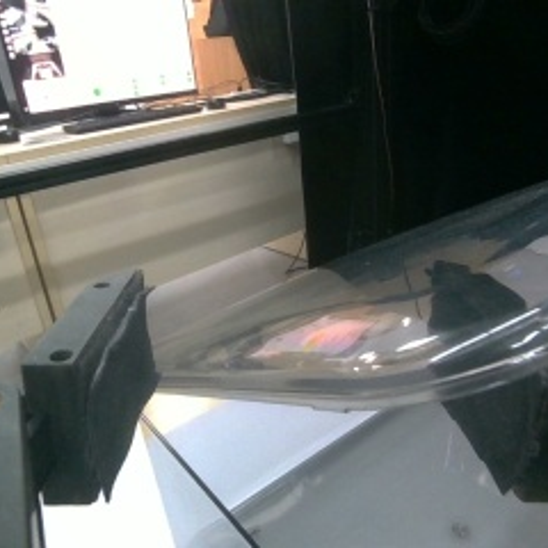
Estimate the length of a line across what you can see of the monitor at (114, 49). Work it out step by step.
Real size: about 57.7 cm
Opposite edges: (8, 63), (187, 40)
Apparent size = sqrt((187 - 8)^2 + (63 - 40)^2) = 180 px
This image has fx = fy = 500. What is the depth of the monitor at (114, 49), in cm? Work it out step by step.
Depth = focal length * real size / apparent size = 500 * 57.7 / 180 = 160.3 cm
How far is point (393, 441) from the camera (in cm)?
28.6
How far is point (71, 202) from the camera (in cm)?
134.2
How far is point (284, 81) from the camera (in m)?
1.82
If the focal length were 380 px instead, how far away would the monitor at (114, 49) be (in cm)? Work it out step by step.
Depth = focal length * real size / apparent size = 380 * 57.7 / 180 = 121.8 cm
